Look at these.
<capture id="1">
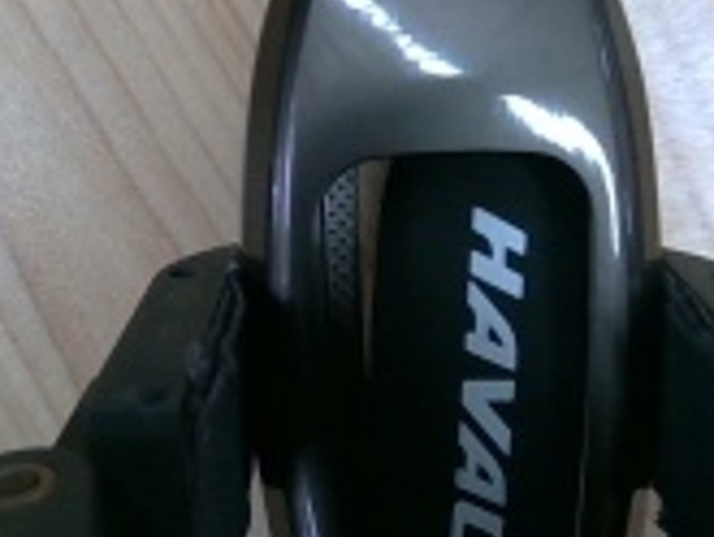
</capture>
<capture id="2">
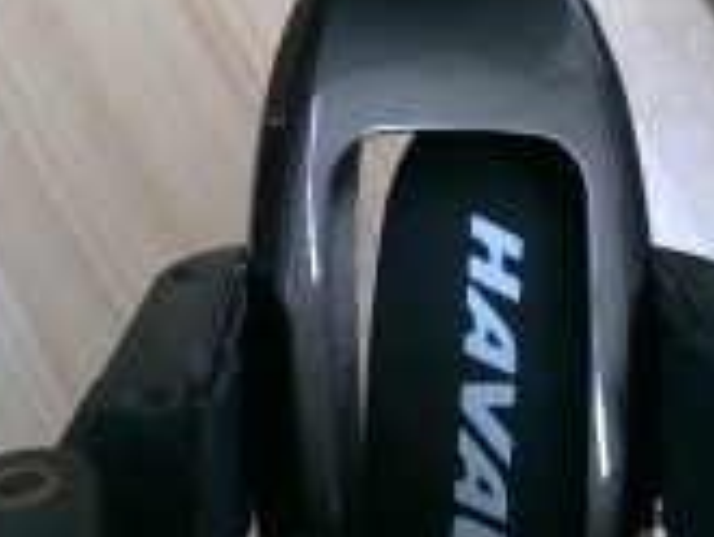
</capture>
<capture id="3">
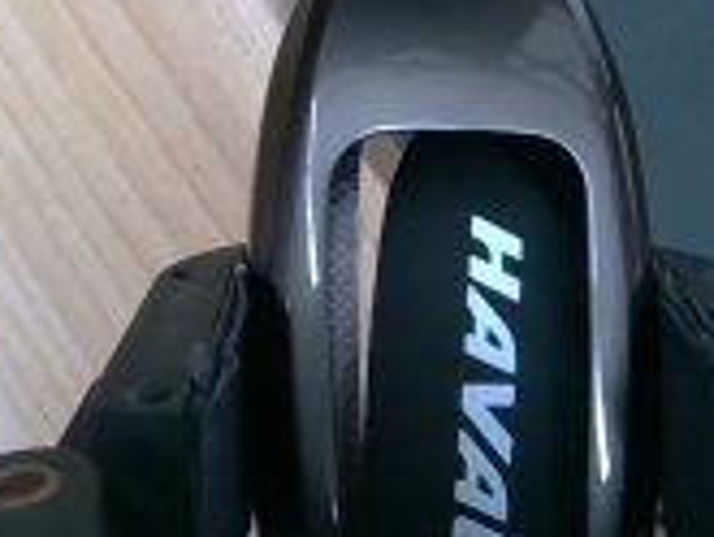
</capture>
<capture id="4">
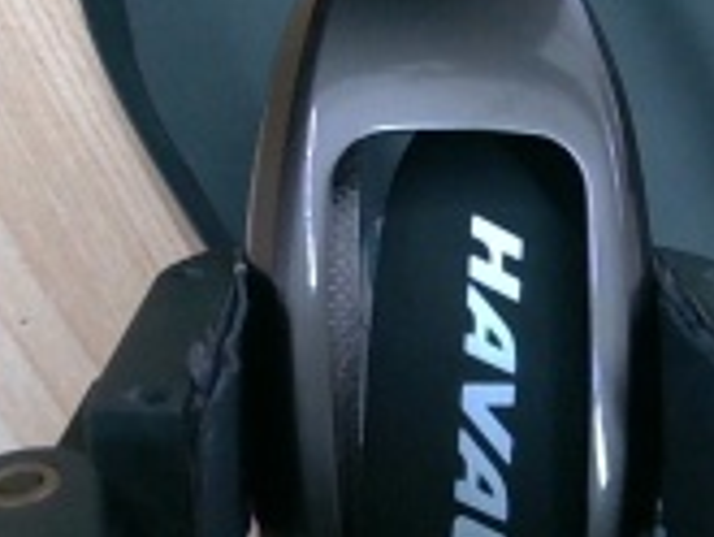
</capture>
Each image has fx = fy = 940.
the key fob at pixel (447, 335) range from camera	0.08 meters
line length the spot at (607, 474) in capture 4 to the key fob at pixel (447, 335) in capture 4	0.02 meters
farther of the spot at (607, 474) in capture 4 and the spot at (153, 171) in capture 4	The spot at (153, 171) in capture 4
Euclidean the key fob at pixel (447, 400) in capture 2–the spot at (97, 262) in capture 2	0.15 meters
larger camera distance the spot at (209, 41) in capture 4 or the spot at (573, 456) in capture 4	The spot at (209, 41) in capture 4
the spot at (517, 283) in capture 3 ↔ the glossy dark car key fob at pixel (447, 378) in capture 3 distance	0.01 meters
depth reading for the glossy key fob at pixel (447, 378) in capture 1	0.08 meters
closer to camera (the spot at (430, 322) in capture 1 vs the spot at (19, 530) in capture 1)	The spot at (19, 530) in capture 1
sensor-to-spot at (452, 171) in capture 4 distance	0.08 meters
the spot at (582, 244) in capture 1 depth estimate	0.08 meters
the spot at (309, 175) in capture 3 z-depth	0.08 meters
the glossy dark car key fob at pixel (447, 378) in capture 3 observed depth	0.08 meters
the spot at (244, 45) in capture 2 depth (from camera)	0.21 meters
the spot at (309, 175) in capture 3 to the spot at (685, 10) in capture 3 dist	0.17 meters
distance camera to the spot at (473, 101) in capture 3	0.08 meters
